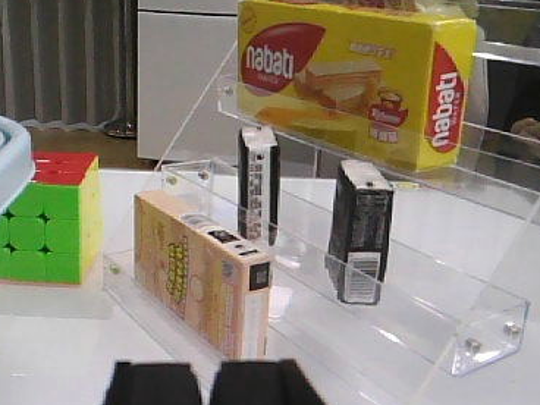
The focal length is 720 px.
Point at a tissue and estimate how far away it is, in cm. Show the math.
Position in the image: (361, 231)
Edges: (350, 302), (369, 163)
Size in the image = √((369 − 350)² + (302 − 163)²) = 140 px
Actual size ≈ 8.4 cm
Depth = focal length × actual size / size in the image = 720 × 8.4 / 140 = 43.2 cm
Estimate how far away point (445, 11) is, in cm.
46.6
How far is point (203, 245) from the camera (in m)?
0.495
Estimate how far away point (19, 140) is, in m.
0.343
